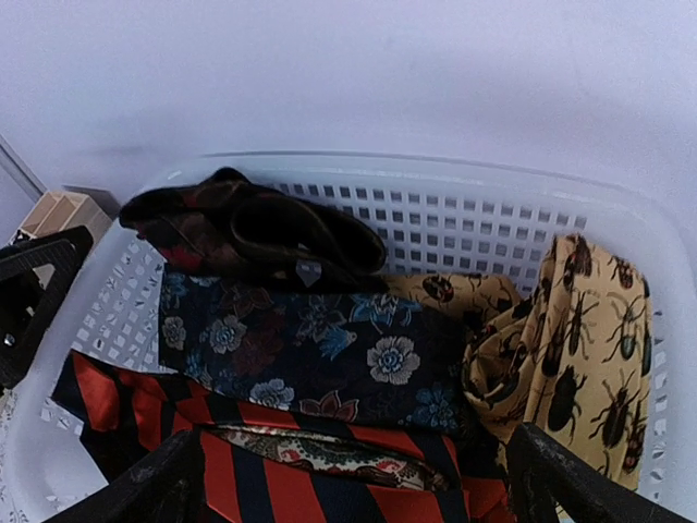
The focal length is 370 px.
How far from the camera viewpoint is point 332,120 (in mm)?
208

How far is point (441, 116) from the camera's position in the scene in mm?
178

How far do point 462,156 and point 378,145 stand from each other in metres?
0.049

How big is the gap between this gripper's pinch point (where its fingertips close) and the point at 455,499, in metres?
0.067

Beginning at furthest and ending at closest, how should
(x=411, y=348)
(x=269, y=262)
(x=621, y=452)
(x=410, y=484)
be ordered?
(x=269, y=262) → (x=411, y=348) → (x=410, y=484) → (x=621, y=452)

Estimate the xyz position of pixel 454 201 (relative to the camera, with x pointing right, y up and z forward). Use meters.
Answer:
(0.057, 0.032, 0.196)

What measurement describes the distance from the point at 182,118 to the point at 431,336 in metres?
0.233

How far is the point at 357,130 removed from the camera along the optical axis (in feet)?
0.681

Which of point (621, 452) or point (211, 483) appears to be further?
point (211, 483)

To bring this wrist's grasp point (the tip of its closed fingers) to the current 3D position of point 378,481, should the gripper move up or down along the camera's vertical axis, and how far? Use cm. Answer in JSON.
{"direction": "down", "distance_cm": 3.7}

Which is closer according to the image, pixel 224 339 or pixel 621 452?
pixel 621 452

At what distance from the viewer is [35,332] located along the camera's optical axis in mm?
148

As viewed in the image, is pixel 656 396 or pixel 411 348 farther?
pixel 411 348

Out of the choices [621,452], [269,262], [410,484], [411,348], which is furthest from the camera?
[269,262]

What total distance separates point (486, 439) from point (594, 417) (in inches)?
3.08

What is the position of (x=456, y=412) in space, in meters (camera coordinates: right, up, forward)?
(0.051, -0.074, 0.164)

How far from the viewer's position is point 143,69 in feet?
0.709

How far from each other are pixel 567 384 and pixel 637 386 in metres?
0.029

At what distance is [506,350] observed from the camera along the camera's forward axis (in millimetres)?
190

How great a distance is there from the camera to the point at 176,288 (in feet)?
0.760

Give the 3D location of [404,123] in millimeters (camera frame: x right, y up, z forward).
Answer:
(29, 73, 191)

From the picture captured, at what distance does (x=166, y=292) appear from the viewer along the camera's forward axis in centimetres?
23.4

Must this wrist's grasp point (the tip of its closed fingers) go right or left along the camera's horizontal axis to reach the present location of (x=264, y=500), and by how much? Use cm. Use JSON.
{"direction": "left", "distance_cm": 3.7}

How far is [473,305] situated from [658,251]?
0.109m

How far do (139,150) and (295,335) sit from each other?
0.820 feet

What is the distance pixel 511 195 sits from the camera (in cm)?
18.0

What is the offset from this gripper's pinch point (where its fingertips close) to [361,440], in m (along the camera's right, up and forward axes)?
(0.003, -0.026, 0.053)
